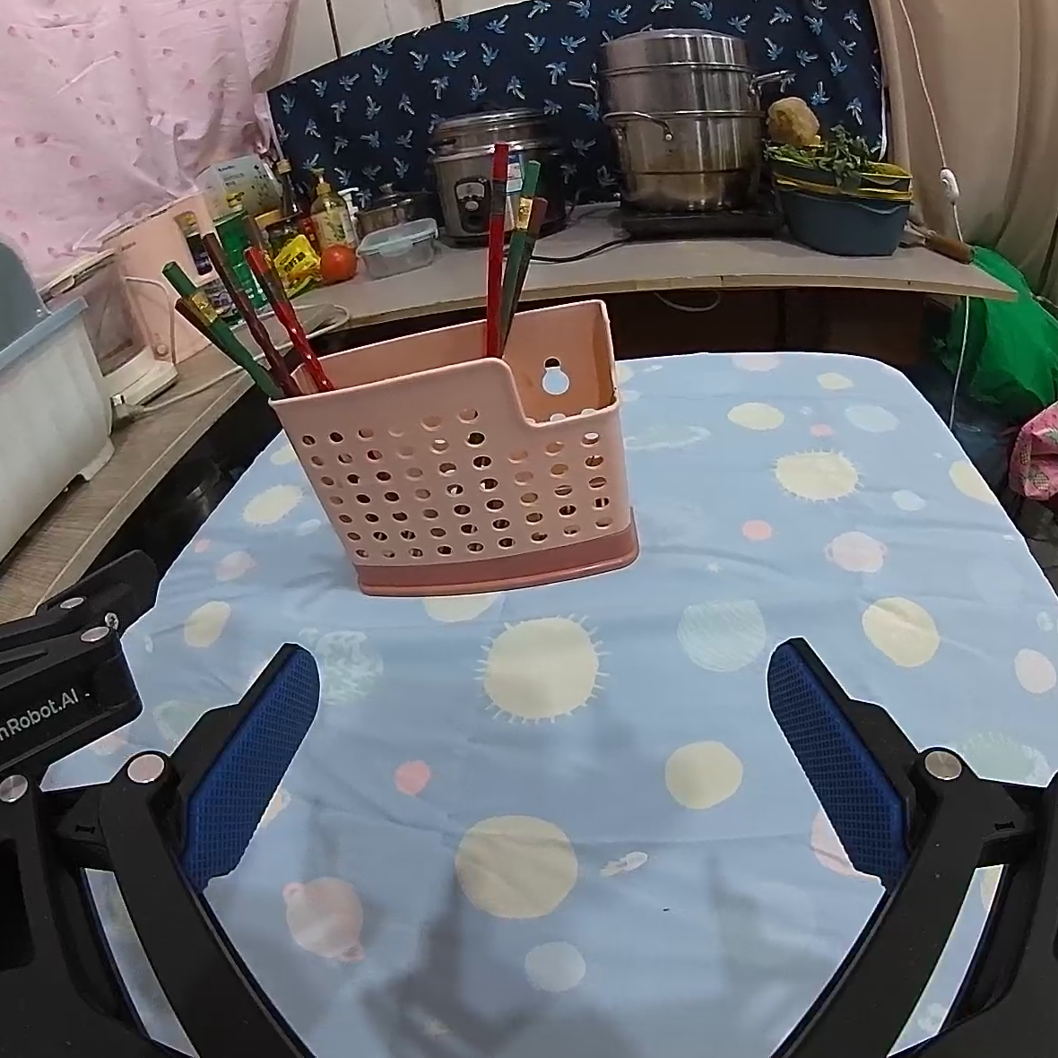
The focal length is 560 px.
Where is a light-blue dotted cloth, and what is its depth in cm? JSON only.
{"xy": [542, 828], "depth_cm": 21.6}
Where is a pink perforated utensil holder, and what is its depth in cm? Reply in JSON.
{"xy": [457, 469], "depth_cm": 29.0}
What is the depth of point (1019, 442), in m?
0.69
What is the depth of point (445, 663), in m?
0.30
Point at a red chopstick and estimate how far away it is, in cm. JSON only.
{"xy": [502, 149], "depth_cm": 23.6}
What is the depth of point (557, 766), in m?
0.24
